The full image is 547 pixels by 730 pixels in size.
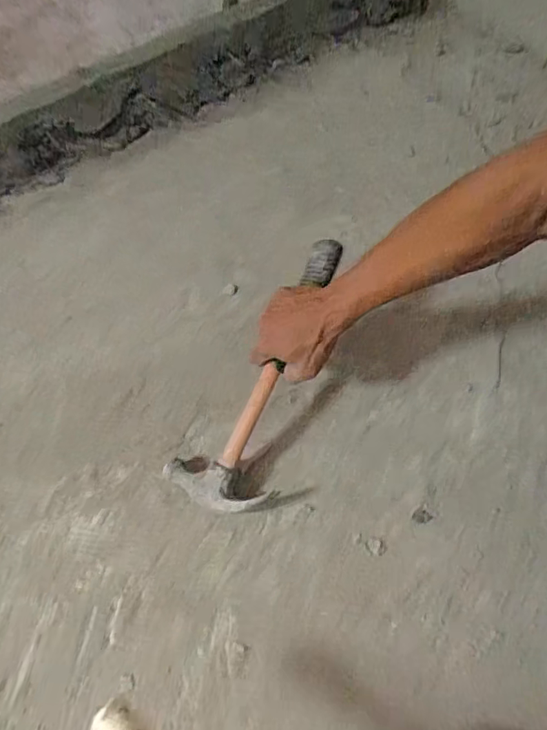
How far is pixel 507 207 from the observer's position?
14.50 inches

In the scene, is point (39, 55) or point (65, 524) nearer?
point (65, 524)

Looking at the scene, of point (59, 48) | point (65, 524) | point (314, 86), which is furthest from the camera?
point (59, 48)

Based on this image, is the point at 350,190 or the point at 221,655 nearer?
the point at 221,655

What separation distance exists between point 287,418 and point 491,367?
0.862 feet

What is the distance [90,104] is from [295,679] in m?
0.885

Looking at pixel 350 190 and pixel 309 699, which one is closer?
pixel 309 699

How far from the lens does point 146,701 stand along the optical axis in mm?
489

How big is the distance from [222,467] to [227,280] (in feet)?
0.941

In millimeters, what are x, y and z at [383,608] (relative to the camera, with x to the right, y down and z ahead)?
(113, 249, 515)

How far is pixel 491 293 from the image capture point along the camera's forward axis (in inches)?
27.17

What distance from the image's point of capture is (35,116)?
85.3 centimetres

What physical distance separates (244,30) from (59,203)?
630 millimetres

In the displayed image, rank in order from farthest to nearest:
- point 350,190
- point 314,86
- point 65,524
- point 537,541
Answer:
point 314,86, point 350,190, point 65,524, point 537,541

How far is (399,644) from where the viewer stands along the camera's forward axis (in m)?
0.498

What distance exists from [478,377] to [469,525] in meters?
0.181

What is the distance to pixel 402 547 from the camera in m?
0.540

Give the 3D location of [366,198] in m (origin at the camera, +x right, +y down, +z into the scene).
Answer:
(0.143, -0.252, 0.779)

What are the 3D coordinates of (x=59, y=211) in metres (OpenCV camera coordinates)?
(-0.340, -0.246, 0.851)

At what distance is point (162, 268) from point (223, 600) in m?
0.455

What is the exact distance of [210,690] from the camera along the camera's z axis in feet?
1.614

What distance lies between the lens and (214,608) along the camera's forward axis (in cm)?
52.6

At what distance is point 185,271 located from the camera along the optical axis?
2.442 ft
